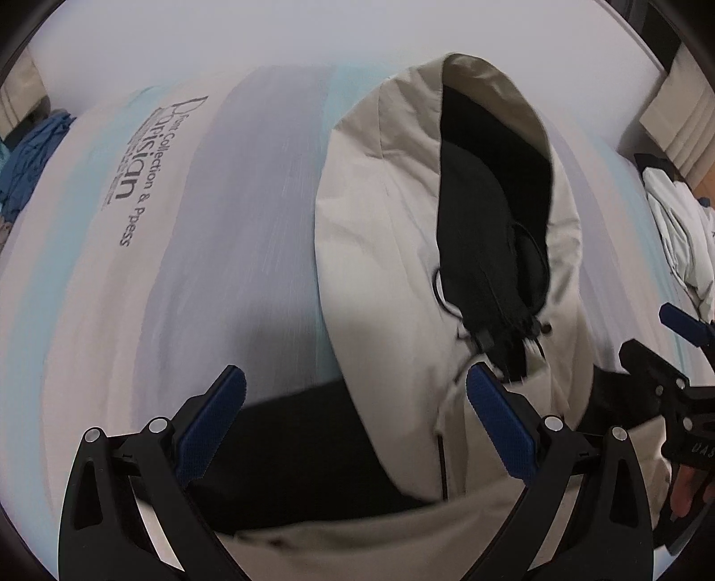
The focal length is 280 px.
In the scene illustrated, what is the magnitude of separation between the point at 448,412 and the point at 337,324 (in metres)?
0.08

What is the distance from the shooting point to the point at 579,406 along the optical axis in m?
0.15

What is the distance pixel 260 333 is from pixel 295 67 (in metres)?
0.42

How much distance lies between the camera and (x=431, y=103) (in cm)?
13.5

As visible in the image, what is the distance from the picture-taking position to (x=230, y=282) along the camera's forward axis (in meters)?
0.19

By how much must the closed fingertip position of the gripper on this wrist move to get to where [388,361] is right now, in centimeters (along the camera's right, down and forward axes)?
(1.8, 0.1, 1.5)

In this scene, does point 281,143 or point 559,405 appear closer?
point 559,405

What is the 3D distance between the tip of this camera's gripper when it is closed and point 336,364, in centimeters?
4.6

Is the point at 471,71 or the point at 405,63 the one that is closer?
the point at 471,71

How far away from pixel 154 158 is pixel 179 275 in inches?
6.95

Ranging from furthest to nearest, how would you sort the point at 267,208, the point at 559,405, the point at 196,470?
the point at 267,208 → the point at 559,405 → the point at 196,470

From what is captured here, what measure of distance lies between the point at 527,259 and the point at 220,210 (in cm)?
25.9

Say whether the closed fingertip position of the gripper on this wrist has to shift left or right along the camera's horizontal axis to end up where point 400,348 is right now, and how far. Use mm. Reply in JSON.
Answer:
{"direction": "right", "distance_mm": 25}

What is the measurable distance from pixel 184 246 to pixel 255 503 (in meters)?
0.20

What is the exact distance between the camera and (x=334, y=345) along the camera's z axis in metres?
0.16

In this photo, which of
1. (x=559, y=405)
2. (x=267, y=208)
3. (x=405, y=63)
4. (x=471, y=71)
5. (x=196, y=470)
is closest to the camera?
(x=196, y=470)

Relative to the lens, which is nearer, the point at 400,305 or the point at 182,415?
the point at 182,415

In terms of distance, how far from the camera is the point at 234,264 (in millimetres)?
199

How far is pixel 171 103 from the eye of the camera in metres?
0.27

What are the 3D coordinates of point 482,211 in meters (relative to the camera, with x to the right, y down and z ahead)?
(0.093, -0.061, 0.180)

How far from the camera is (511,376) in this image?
16.1 cm

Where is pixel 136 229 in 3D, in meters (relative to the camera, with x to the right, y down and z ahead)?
(-0.210, -0.063, 0.199)

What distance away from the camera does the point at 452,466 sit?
0.424 feet

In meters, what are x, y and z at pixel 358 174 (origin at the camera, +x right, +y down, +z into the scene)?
(0.002, -0.085, 0.182)

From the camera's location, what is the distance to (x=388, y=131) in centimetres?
16.4

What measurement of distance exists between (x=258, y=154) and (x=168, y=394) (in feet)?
0.77

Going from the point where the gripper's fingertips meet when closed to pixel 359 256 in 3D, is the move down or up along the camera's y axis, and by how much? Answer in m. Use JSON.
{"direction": "up", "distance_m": 0.058}
